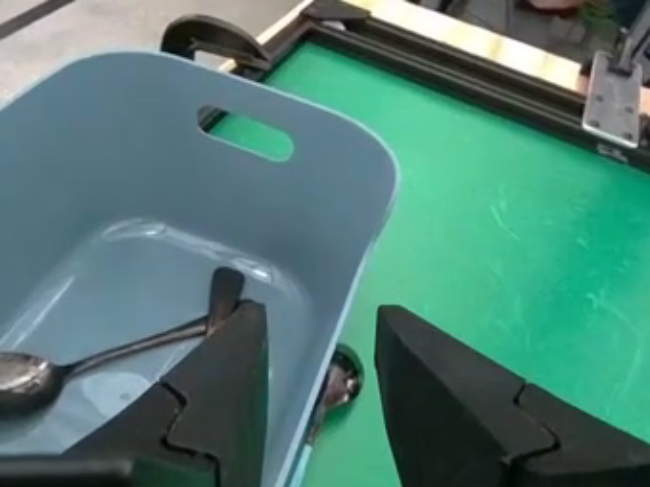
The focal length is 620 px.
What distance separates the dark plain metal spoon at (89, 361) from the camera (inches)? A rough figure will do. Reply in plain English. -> Along the camera's viewing axis, the dark plain metal spoon at (89, 361) is 12in out.
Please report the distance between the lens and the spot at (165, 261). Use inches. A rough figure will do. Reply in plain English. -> The spot at (165, 261) is at a depth of 15in.
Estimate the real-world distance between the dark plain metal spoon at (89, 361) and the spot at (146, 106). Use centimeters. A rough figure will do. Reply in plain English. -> The actual distance between the dark plain metal spoon at (89, 361) and the spot at (146, 106) is close to 14cm.
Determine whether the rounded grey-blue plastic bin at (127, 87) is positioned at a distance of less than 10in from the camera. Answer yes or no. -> No
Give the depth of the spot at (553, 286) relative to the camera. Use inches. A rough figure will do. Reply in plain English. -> From the lens, the spot at (553, 286) is about 18in away.
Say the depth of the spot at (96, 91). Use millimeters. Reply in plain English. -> The spot at (96, 91) has a depth from the camera of 327mm.
